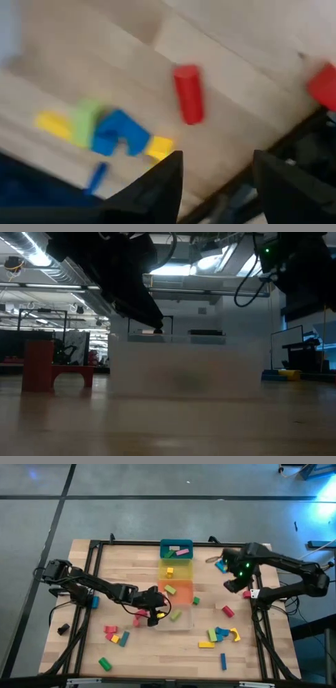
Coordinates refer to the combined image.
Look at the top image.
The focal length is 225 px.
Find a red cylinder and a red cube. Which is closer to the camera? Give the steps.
Red cylinder: pixel (188, 94), depth ~ 23.6 cm
Red cube: pixel (332, 86), depth ~ 20.5 cm
Comparison: 20.5 < 23.6
Answer: red cube
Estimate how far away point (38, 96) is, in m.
0.308
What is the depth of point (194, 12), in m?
0.214
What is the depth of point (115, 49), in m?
0.249
